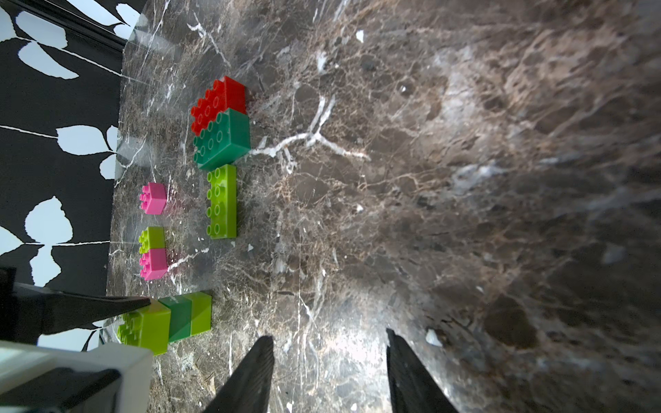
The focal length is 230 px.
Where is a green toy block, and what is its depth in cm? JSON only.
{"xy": [221, 144], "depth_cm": 20.2}
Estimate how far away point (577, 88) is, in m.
0.080
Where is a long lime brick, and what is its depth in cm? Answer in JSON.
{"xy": [221, 212], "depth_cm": 21.0}
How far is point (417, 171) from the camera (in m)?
0.113
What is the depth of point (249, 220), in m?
0.202
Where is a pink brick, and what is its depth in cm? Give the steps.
Location: (152, 197)
Opposite edges: (139, 198), (166, 198)
Size in pixels = 166 - 139 = 27 px
Actual size ~ 3.7 cm
Depth = focal length * actual size / size in pixels = 230 * 3.7 / 27 = 31.5 cm
